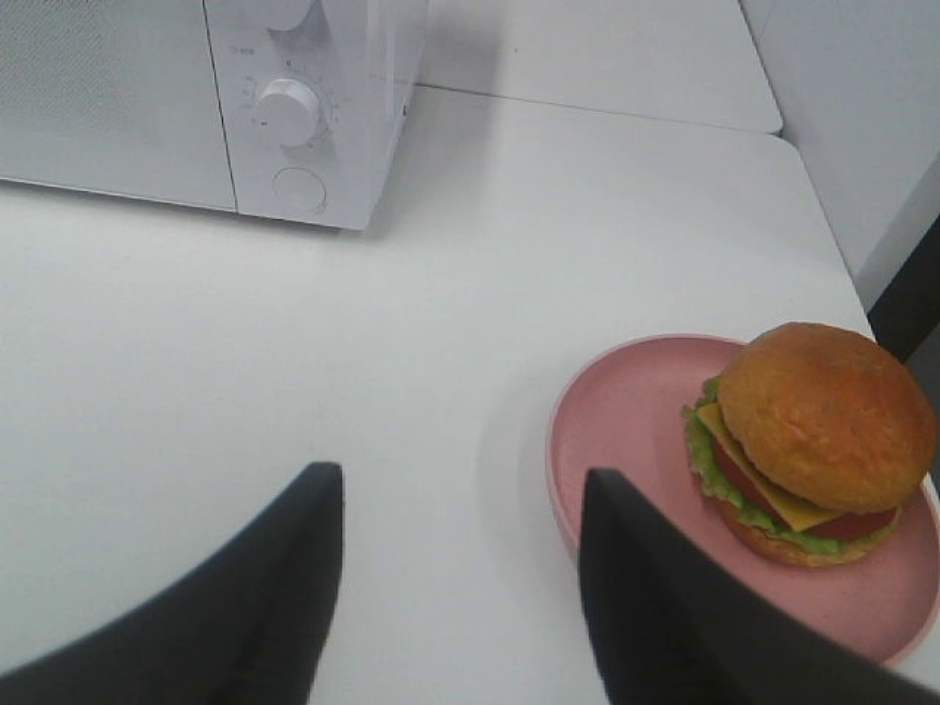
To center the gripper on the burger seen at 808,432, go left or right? The answer is right.
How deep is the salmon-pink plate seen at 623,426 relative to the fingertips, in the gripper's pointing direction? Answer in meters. That'd be 0.267 m.
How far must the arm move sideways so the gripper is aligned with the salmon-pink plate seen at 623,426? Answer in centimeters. 9.2 cm right, roughly.
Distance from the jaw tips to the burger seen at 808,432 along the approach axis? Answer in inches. The burger seen at 808,432: 7.5 in.
